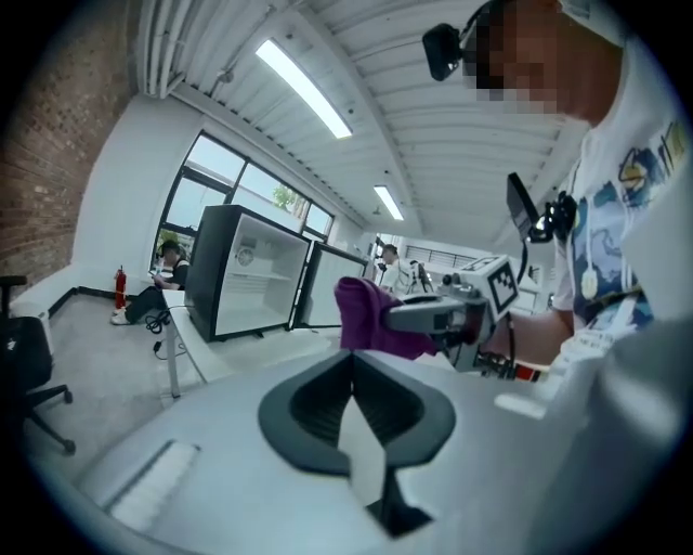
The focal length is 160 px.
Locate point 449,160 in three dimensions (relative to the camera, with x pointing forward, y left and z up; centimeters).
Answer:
(160.0, -125.0, 137.9)

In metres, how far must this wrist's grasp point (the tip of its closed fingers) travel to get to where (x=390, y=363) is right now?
0.029

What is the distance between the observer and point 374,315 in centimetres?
16.6

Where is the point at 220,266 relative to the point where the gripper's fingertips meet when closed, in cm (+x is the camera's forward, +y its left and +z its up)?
(28.1, 37.0, 7.1)

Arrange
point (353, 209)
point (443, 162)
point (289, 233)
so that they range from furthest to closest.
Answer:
point (353, 209), point (443, 162), point (289, 233)

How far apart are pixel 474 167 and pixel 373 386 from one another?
8.232ft

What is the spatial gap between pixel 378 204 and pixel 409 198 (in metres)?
0.936

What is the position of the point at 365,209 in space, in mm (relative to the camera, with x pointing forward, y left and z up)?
(3940, -415, 1573)

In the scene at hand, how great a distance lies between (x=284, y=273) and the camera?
73.6 cm

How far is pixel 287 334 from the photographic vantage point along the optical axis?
67.0 cm

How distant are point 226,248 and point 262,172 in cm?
283.7

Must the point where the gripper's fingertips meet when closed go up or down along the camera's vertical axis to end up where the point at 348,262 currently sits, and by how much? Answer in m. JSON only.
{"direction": "up", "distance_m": 0.103}

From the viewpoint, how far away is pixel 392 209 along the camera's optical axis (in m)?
2.772

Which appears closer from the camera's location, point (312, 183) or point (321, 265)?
point (321, 265)

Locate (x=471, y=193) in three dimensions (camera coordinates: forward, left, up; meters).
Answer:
(2.007, -1.872, 1.204)

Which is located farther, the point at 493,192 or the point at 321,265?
the point at 493,192

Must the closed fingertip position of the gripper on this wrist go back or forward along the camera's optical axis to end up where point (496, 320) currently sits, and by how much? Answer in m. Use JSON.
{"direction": "forward", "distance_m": 0.050}

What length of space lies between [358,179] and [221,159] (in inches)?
89.05

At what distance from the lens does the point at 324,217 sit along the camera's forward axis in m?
4.013

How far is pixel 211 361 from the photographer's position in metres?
0.339

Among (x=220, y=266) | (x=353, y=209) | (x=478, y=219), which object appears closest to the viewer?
(x=220, y=266)

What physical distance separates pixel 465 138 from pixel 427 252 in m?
3.068

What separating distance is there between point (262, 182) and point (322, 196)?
1.343 metres

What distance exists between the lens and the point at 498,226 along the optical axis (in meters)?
2.437

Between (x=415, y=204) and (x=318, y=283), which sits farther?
(x=415, y=204)

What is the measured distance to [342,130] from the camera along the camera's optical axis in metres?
1.289

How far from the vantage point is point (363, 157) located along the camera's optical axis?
208.4cm
